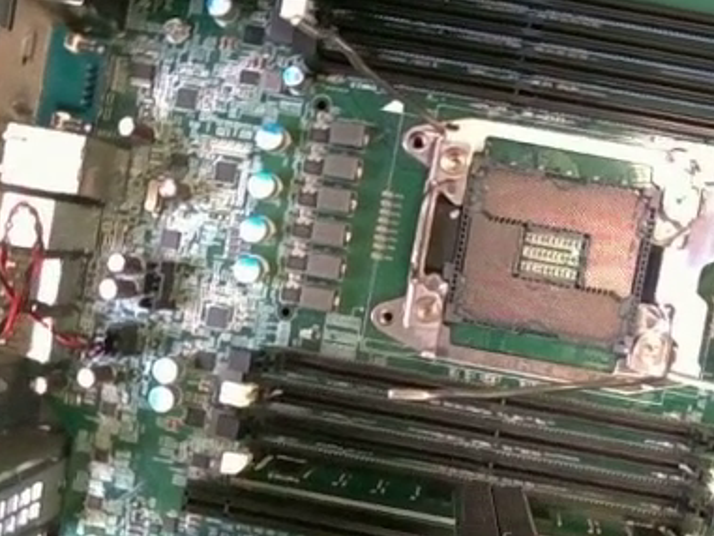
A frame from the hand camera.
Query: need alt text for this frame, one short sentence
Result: A green motherboard with an empty CPU socket and rows of black slots above and below it.
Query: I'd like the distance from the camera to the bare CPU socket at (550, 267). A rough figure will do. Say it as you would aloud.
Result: Two hundred twenty-six millimetres.
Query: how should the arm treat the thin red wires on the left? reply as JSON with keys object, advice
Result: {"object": "thin red wires", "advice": "Keep clear of them and avoid snagging or pulling"}
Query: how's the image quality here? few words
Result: Slightly soft, with blown-out bright highlights
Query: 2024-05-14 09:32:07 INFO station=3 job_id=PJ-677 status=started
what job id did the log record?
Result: The log recorded job ID PJ-677.
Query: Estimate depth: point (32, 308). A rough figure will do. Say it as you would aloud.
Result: Two hundred thirty-seven millimetres.
